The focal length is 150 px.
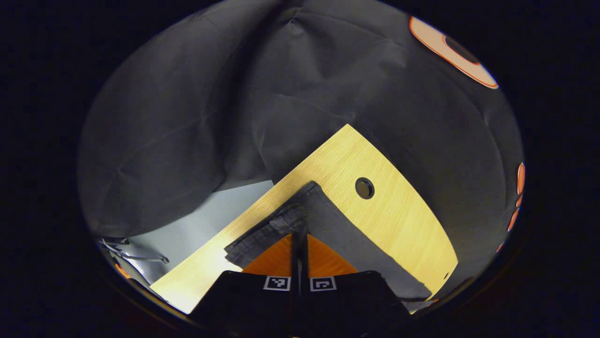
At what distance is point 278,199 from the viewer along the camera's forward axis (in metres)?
0.230

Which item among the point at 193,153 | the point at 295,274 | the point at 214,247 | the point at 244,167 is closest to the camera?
the point at 295,274

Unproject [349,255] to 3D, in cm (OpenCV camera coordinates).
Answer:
(9.3, 17.4, 22.5)

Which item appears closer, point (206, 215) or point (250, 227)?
point (250, 227)

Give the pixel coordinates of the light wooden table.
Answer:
(398, 207)

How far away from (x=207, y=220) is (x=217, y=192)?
0.243m

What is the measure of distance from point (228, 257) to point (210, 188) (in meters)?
0.697

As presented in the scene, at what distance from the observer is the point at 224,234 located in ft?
0.618

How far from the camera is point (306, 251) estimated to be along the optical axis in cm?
10.6

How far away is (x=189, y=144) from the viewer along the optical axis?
38.7cm

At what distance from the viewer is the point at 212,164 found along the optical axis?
0.574 m

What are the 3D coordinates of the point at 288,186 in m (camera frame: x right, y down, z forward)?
(-0.018, 0.027, 0.242)

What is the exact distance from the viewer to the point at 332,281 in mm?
63

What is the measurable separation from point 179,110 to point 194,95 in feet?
0.195

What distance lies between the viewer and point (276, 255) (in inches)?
3.99

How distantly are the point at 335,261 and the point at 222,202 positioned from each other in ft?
3.237

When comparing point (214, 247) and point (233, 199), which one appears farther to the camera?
point (233, 199)

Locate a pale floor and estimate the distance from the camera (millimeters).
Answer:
(188,225), 781 millimeters

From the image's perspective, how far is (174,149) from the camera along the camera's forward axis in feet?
1.134
